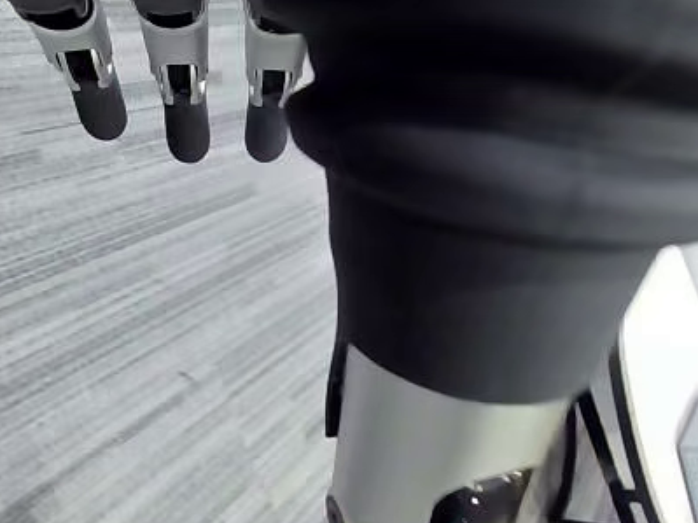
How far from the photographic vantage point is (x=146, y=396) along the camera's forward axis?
0.701m

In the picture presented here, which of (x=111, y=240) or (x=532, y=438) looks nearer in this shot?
(x=532, y=438)

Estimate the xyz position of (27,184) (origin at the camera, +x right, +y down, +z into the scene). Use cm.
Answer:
(-40.3, -9.6, 62.0)

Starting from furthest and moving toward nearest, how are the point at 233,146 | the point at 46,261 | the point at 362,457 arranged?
the point at 233,146
the point at 46,261
the point at 362,457

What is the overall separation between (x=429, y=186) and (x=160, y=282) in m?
0.736

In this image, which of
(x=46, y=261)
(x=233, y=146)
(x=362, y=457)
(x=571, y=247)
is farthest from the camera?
(x=233, y=146)

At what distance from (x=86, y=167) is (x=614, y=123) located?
0.742 metres

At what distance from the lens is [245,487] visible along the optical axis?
800mm

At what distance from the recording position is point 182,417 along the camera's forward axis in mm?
739

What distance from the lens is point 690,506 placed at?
3.946ft

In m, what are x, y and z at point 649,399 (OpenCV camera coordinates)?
(0.583, 0.267, 1.138)

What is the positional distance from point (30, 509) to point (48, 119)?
0.470m

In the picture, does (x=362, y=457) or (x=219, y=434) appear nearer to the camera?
(x=362, y=457)

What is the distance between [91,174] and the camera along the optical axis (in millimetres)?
684

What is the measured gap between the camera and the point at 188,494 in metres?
0.730

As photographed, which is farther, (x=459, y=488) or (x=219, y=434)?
(x=219, y=434)

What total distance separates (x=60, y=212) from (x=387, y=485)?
689mm

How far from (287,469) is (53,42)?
83.6 cm

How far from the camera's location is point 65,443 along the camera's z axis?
0.619m

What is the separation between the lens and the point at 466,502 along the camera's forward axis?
0.076 meters

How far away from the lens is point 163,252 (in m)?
0.751

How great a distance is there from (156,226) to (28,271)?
18.5cm

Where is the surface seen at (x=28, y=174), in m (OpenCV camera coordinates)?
(-0.404, -0.110, 0.623)
